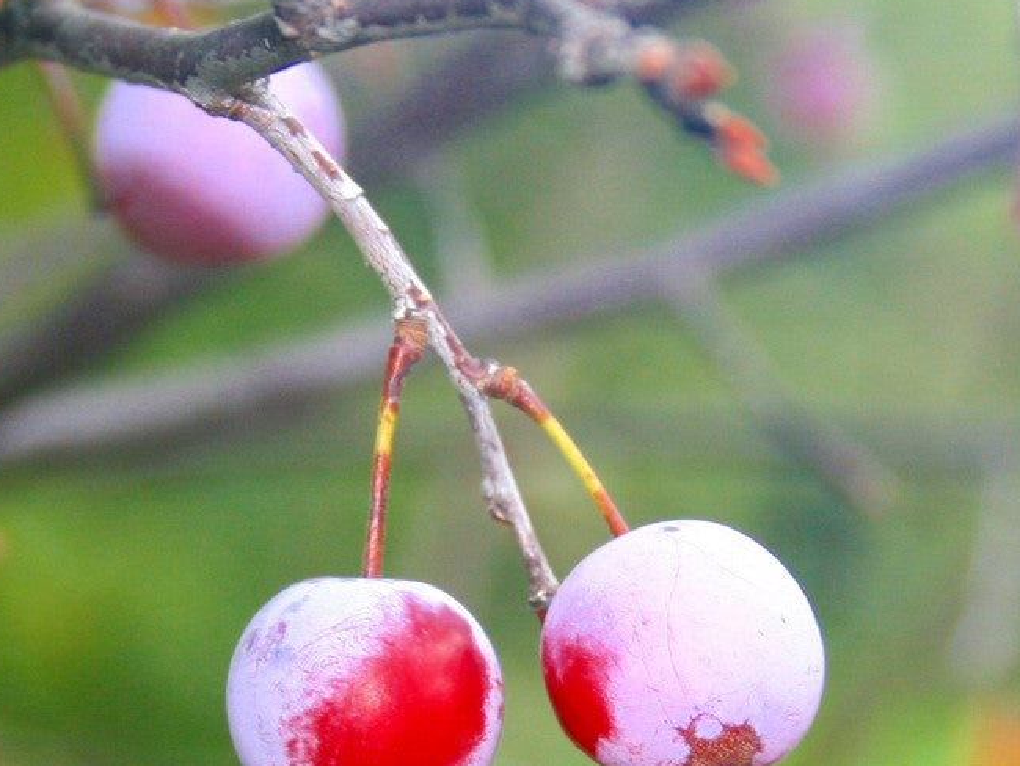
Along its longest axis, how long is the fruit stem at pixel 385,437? 1.8 centimeters.
